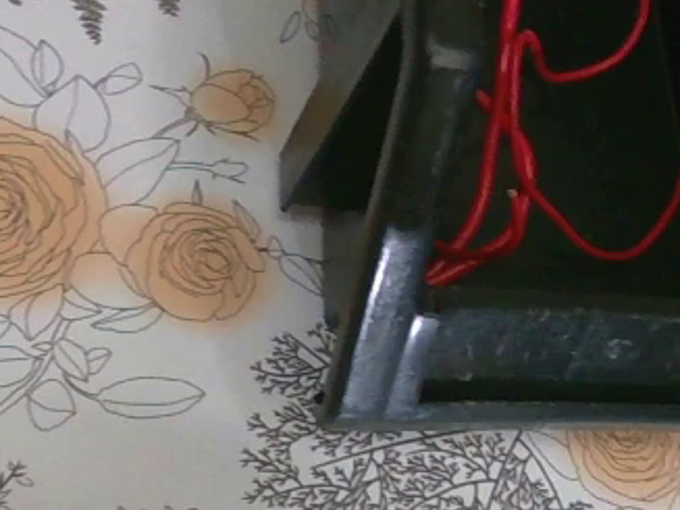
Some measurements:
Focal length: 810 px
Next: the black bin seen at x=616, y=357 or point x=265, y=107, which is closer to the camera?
black bin seen at x=616, y=357
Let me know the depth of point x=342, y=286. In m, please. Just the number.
0.170
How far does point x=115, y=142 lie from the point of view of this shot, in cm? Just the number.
17.3
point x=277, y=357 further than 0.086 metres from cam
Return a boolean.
True
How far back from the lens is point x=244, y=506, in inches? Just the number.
6.1
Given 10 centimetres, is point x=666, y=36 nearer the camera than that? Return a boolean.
False
